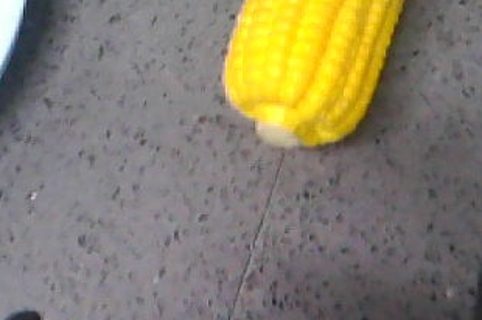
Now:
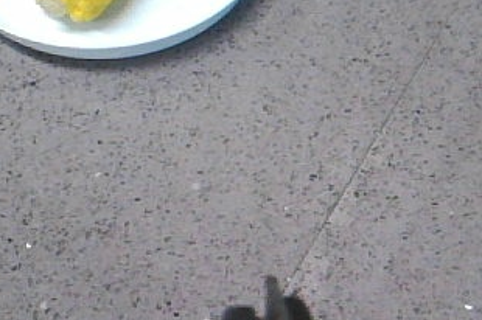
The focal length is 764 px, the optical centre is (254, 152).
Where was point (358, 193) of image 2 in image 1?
out of view
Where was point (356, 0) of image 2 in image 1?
[190, 11]
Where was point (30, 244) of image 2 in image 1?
out of view
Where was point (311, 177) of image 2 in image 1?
out of view
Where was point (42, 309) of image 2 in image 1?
out of view
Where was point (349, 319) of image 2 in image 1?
out of view
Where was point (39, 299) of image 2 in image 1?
out of view
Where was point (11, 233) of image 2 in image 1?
out of view
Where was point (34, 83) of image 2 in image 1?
out of view
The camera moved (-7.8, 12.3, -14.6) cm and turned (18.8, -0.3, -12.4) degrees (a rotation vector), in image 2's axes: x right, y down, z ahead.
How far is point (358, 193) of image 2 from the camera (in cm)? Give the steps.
In image 1: out of view, so can't triangulate
Depth by eye ~ 36.4 cm
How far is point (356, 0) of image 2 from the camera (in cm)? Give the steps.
In image 1: (190, 11)
Lens distortion: small
With the camera's turn undone = (190, 11) rotated by (-18.8, 0.3, 12.4) degrees = (199, 252)
Parallax in y = 252 - 0 = 252 px
Pixels from centre = 252 - 152 = 100 px
Depth = (focal length * move down - pixels from centre * move ahead) / parallax = (764 * 12.3 - 100 * (-14.6)) / 252 = (9397.2 - (-1460)) / 252 = 10857.2 / 252 = 43.1 cm
